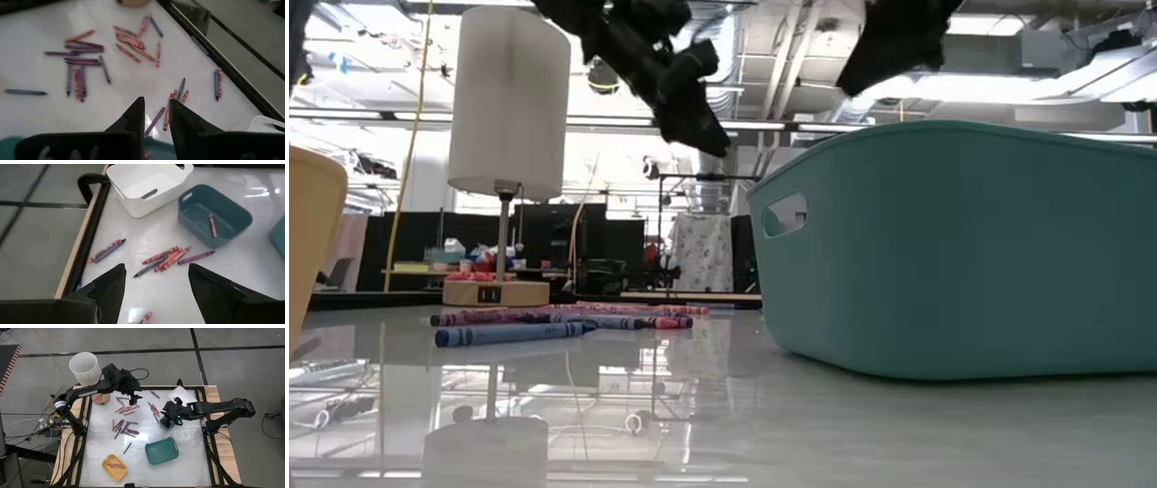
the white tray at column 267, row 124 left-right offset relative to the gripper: Right: 23 centimeters
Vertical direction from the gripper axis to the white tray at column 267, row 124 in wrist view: Down
